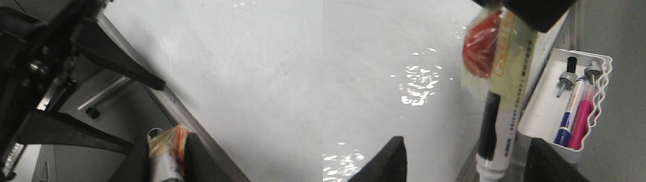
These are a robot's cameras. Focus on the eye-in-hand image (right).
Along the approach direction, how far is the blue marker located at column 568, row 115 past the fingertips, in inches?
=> 11.7 in from the fingertips.
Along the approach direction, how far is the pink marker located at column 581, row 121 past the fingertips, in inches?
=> 11.1 in from the fingertips.
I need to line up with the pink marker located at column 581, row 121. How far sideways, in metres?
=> Close to 0.161 m to the right.
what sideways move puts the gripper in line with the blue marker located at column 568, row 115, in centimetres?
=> Roughly 14.8 cm to the right.
